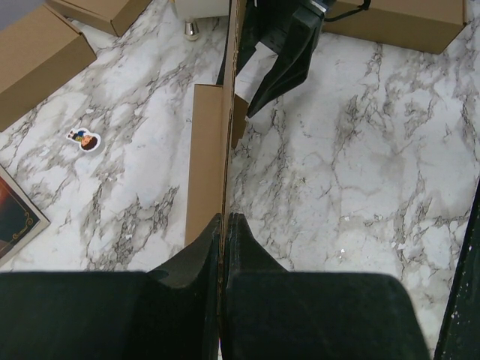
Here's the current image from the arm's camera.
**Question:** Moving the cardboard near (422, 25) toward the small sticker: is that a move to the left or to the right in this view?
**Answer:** left

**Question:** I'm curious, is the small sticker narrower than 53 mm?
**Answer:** yep

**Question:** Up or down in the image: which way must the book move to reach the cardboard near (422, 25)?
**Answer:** up

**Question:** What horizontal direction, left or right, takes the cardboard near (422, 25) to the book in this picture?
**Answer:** left

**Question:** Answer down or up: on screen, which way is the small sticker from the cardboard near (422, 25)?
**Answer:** down

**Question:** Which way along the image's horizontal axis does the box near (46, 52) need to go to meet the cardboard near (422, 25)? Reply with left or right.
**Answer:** right

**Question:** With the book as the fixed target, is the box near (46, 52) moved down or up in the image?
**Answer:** down

